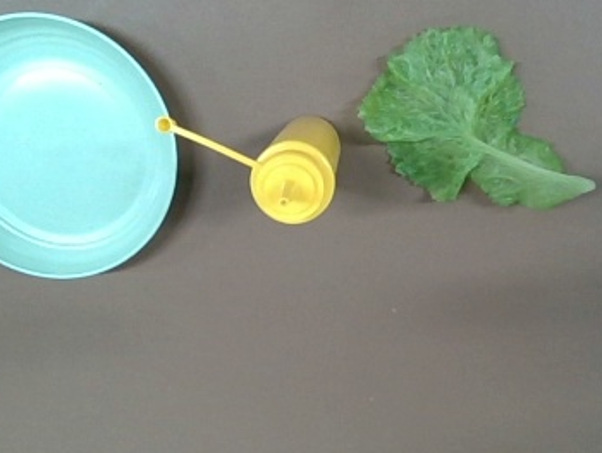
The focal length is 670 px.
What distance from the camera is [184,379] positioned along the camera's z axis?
574mm

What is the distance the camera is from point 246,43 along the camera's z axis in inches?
19.49

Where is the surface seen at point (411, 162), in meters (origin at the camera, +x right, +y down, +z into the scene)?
(0.085, -0.048, 0.503)

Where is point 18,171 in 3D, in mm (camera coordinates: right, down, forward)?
(-221, -43, 534)

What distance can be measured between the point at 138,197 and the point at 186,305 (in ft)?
0.322

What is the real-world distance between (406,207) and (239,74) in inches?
6.36

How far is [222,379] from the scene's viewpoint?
1.872ft

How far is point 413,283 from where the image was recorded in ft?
1.743

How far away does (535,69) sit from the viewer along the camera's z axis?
479 millimetres

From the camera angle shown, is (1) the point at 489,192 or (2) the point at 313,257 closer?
(1) the point at 489,192

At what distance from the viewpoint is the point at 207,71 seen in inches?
19.82

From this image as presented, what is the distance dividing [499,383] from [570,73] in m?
0.255

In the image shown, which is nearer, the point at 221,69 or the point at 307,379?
the point at 221,69

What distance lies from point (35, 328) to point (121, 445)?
12.9 centimetres

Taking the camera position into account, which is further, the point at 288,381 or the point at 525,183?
the point at 288,381

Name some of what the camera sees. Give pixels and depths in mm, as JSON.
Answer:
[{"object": "lettuce", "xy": [451, 111], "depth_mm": 474}]

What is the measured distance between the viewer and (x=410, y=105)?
48.3cm

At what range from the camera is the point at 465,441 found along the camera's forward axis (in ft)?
1.849
